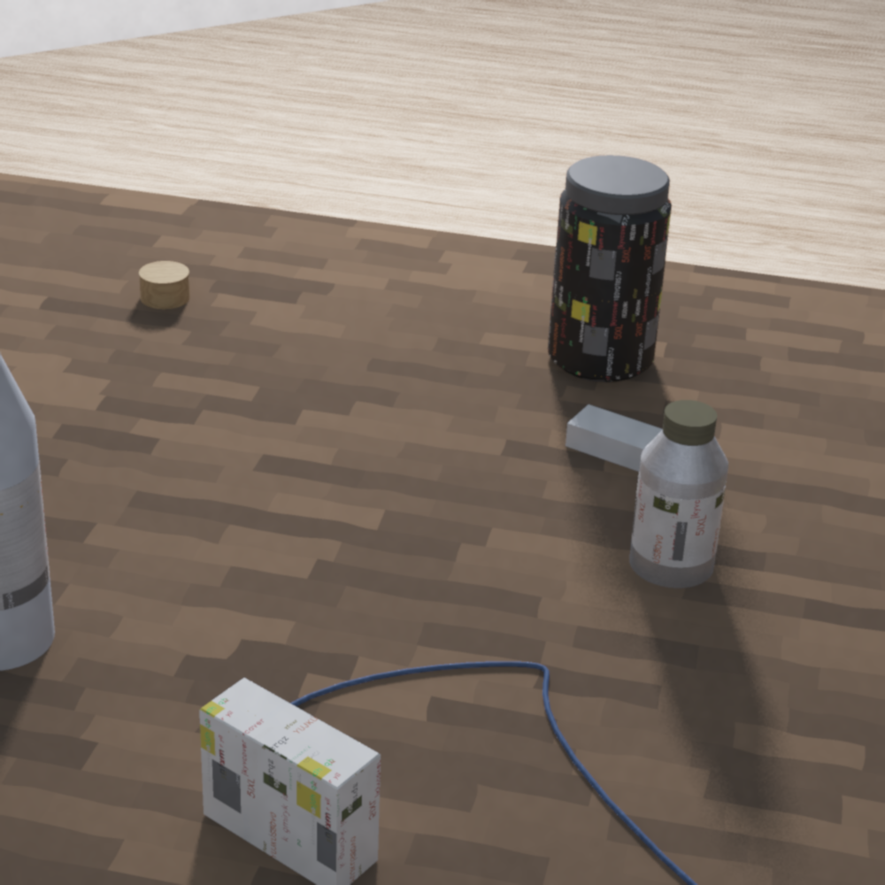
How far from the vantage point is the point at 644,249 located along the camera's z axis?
122.5 centimetres

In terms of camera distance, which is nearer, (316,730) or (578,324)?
(316,730)

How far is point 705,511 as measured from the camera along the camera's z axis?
1.049 m

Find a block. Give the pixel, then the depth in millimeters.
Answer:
(610, 436), 1184 millimeters

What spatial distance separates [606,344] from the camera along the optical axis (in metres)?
1.258

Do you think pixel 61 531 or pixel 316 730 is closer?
pixel 316 730

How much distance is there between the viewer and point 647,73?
161.76 inches

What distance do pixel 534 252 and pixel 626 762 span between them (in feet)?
1.980

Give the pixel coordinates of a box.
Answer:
[290,784]

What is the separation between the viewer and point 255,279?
1395 millimetres

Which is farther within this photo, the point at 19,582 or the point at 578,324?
the point at 578,324

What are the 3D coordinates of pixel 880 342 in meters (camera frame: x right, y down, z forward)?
(0.325, -0.075, 1.348)

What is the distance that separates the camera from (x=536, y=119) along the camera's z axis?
384.9cm

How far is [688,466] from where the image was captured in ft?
3.398

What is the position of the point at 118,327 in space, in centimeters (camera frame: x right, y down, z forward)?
(-23.6, -8.4, 132.2)

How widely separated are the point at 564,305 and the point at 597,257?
0.164 ft

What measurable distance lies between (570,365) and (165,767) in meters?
0.475

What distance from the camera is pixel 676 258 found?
329.7 cm

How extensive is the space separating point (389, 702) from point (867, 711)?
260 millimetres
